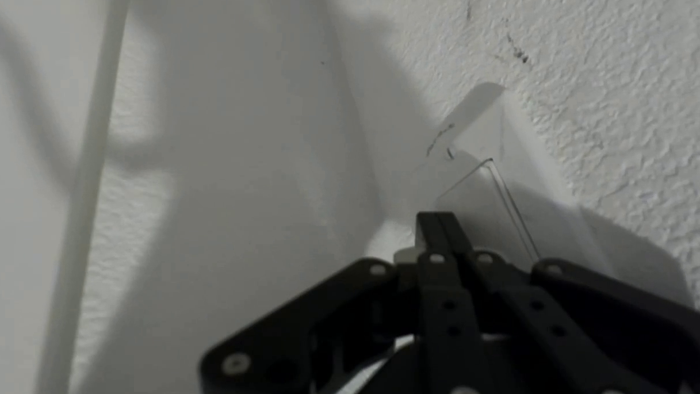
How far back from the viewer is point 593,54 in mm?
148

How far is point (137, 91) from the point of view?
0.592 feet

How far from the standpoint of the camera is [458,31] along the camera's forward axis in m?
0.208

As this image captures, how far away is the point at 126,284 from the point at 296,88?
142 mm

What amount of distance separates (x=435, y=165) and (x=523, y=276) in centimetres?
8.5

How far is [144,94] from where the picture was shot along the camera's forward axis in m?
0.182

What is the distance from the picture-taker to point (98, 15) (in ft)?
0.606

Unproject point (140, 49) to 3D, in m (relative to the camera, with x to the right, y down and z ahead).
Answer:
(-0.094, -0.067, 0.192)

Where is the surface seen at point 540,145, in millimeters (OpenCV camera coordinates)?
(71, -19, 156)

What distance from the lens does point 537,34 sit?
6.67 inches

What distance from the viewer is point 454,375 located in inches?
2.90

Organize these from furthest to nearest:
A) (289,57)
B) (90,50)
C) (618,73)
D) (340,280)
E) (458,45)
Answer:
(289,57) → (458,45) → (90,50) → (618,73) → (340,280)

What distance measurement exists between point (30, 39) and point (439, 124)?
16.9 centimetres

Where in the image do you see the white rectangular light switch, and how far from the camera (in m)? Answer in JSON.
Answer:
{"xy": [492, 207], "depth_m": 0.166}

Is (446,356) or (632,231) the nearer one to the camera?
(446,356)

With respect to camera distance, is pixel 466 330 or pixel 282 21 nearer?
pixel 466 330

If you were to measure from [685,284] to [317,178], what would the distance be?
0.493 ft

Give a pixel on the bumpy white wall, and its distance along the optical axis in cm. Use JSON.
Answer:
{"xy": [637, 113], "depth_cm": 13.2}

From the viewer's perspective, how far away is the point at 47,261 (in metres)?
0.126
